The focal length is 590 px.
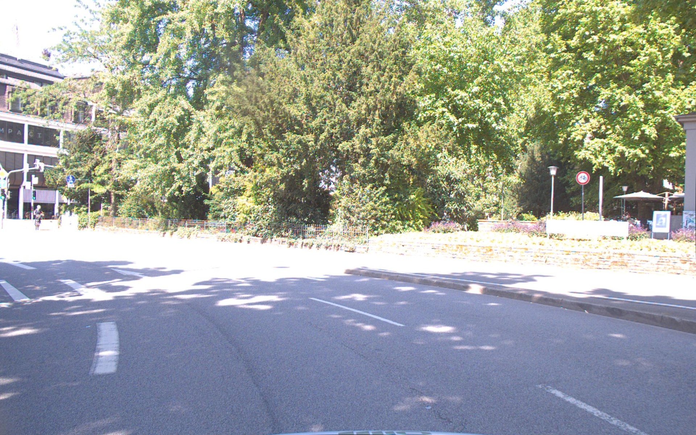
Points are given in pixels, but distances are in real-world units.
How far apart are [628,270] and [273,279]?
9232mm

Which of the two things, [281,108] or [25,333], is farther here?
[281,108]

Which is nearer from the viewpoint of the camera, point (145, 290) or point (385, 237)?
point (145, 290)

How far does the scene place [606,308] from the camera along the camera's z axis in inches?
368

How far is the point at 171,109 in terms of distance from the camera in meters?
30.3

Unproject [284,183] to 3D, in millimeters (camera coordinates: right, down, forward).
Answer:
(-2943, -1209, 24842)

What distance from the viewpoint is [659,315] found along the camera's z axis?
27.7 feet

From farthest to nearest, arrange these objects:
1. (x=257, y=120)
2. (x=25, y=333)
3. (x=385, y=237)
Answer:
1. (x=257, y=120)
2. (x=385, y=237)
3. (x=25, y=333)

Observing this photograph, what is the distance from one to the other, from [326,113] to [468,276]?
433 inches

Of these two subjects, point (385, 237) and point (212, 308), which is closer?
point (212, 308)

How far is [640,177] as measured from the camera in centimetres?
5432

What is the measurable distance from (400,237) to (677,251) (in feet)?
30.3

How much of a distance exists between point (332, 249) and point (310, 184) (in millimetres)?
3133

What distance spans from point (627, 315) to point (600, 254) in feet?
24.5

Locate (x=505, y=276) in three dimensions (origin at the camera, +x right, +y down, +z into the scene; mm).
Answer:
(3604, 1413, 13883)

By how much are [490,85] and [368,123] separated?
28.6ft

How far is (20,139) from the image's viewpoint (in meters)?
68.2

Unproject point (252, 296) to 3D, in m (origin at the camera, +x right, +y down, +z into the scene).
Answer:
(-1.84, 1.43, 10.60)

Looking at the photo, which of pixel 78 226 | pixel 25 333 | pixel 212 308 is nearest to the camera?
pixel 25 333

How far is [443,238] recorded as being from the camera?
20119 millimetres

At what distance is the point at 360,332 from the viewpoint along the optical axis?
7.58 m

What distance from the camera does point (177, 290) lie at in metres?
11.3

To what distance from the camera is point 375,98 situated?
22.4 metres
